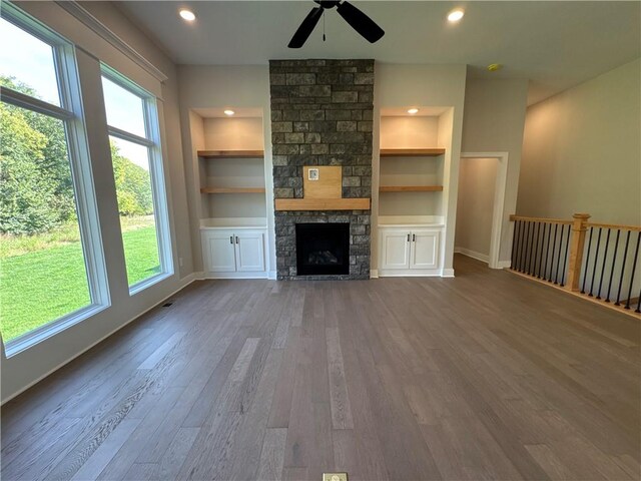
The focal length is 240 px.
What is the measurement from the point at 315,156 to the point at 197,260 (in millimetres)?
2655

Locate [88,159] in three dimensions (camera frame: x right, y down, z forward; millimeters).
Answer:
(-2161, -751, 2275)

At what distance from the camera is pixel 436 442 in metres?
1.30

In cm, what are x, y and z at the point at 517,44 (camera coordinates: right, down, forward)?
(265, -264, 329)

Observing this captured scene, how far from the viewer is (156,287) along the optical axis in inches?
127

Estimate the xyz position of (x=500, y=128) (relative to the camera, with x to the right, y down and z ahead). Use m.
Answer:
(3.22, -2.00, 4.37)

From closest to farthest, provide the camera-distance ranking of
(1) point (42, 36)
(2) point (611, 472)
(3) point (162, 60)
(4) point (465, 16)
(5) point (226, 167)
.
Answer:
(2) point (611, 472), (1) point (42, 36), (4) point (465, 16), (3) point (162, 60), (5) point (226, 167)

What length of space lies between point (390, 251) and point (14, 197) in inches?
167

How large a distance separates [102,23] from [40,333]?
286 centimetres

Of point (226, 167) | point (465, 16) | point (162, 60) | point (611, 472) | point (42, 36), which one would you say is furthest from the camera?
point (226, 167)

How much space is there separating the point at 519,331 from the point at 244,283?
11.9 ft

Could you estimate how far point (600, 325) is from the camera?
99.9 inches

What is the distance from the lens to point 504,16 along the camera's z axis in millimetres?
2789

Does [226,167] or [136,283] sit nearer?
[136,283]

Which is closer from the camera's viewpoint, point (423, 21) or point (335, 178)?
point (423, 21)

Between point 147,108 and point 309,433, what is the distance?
161 inches

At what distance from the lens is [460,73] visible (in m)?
3.82

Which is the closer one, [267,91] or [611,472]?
[611,472]

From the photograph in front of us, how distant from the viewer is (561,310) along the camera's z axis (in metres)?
2.91

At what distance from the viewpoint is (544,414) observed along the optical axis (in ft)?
4.82

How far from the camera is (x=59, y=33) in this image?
6.52ft

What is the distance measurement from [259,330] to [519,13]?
4508mm

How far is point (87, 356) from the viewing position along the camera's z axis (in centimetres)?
211
